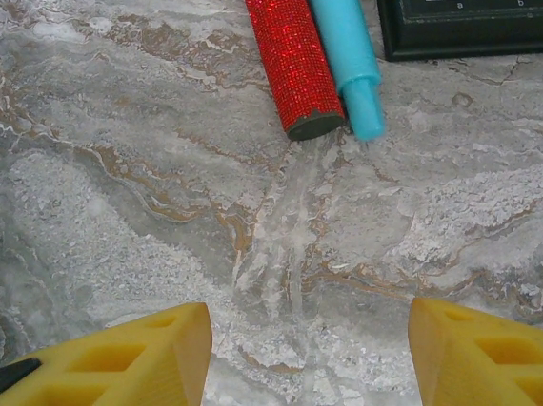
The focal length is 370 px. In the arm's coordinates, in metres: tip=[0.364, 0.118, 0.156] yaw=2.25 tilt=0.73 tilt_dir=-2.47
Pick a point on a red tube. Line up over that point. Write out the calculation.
Red tube: pixel (287, 40)
Where the gripper would land: (309, 301)
Offset right in the picture: about -0.011 m
Offset up in the picture: about 0.157 m
Picture right, in the arm's axes = (cos(yaw), sin(yaw)) = (cos(2.25), sin(2.25)) = (-0.628, 0.778)
Picture up, in the arm's axes = (-sin(yaw), cos(yaw)) = (-0.778, -0.628)
Move = offset right * picture right + offset up * picture up = -0.011 * (-0.628, 0.778) + 0.157 * (-0.778, -0.628) = (-0.115, -0.107) m
Target = tip + move = (0.364, 0.118) + (-0.115, -0.107) = (0.249, 0.011) m
Length of the move = sqrt((-0.115)^2 + (-0.107)^2) = 0.157 m
Lined up already (within 0.02 m)? 0.157 >= 0.02, so no
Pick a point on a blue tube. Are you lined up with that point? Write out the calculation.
Blue tube: pixel (338, 29)
Where the gripper would land: (309, 301)
Offset right in the picture: about 0.022 m
Offset up in the picture: about 0.166 m
Picture right, in the arm's axes = (cos(yaw), sin(yaw)) = (cos(2.25), sin(2.25)) = (-0.628, 0.778)
Picture up, in the arm's axes = (-sin(yaw), cos(yaw)) = (-0.778, -0.628)
Move = offset right * picture right + offset up * picture up = 0.022 * (-0.628, 0.778) + 0.166 * (-0.778, -0.628) = (-0.143, -0.087) m
Target = tip + move = (0.364, 0.118) + (-0.143, -0.087) = (0.221, 0.031) m
Length of the move = sqrt((-0.143)^2 + (-0.087)^2) = 0.167 m
Lined up (within 0.02 m)? 0.167 >= 0.02, so no
